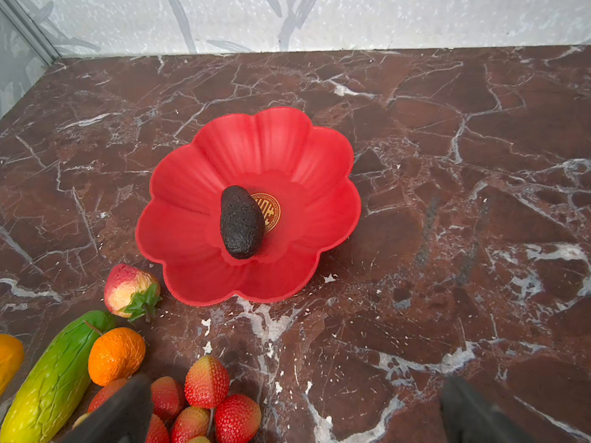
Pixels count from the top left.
**Getting the green-yellow fruit seen at (50, 392) to the red scalloped fruit bowl seen at (287, 160) means moving it which way on screen, right or left?
Options: left | right**
right

**Going by the image alone, is the small orange ball seen at (117, 353) on the right or the left of the gold emblem seen at (273, 214)?
Options: right | left**
left

**For reaching the small orange ball seen at (117, 353), does the red scalloped fruit bowl seen at (287, 160) go up or down in the picture?
Options: down | up**
down

**Depth relative to the camera, the small orange ball seen at (117, 353) vs the red scalloped fruit bowl seen at (287, 160): closer or farther?
Options: closer | farther**
closer

**Toward the small orange ball seen at (117, 353) in the image: is the gold emblem seen at (273, 214) moved up or down?
Options: up | down**
down

**The gold emblem seen at (273, 214) stays where it is. Does the green-yellow fruit seen at (50, 392) need to move up or down in the image to get there?
Options: up | down**
up

**would the red scalloped fruit bowl seen at (287, 160) travel farther from the camera or closer to it on its way to the green-yellow fruit seen at (50, 392)?
Options: closer | farther**
closer

